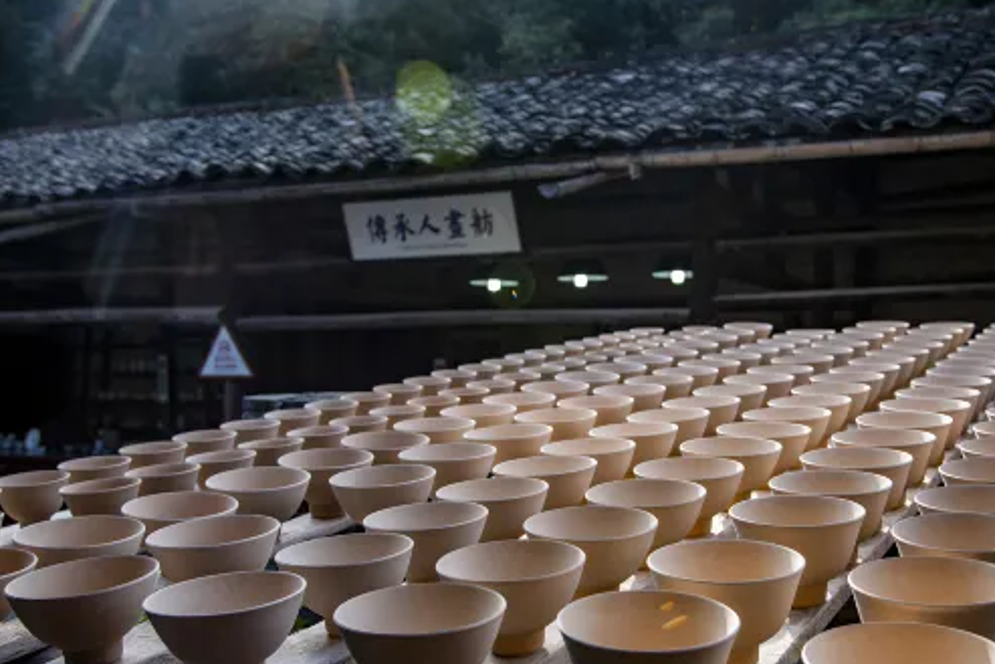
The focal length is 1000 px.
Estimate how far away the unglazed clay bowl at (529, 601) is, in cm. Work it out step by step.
Edge pixels: (435, 570), (583, 570)
Actual size: about 20.7 cm
Size in the image = 583 - 435 = 148 px
Depth = focal length * actual size / size in the image = 1000 * 20.7 / 148 = 139.9 cm
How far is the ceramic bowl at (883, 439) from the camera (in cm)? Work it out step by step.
Edge pixels: (832, 435), (922, 481)
Actual size: about 23.7 cm
Size in the image = sqrt((922 - 832)^2 + (481 - 435)^2) = 101 px
Depth = focal length * actual size / size in the image = 1000 * 23.7 / 101 = 234.7 cm
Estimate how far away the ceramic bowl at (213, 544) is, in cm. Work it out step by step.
Edge pixels: (148, 552), (280, 532)
Actual size: about 21.2 cm
Size in the image = sqrt((280 - 148)^2 + (552 - 532)^2) = 134 px
Depth = focal length * actual size / size in the image = 1000 * 21.2 / 134 = 158.2 cm
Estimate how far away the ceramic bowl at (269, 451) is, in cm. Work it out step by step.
Edge pixels: (238, 448), (296, 439)
Actual size: about 14.5 cm
Size in the image = sqrt((296 - 238)^2 + (448 - 439)^2) = 59 px
Depth = focal length * actual size / size in the image = 1000 * 14.5 / 59 = 245.8 cm
